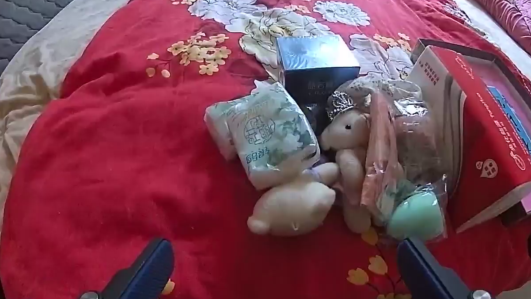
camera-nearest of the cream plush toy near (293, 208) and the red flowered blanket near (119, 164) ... the cream plush toy
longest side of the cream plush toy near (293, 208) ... 0.06 metres
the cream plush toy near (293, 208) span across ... 0.04 metres
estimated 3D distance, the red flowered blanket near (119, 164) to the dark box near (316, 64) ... 0.21 metres
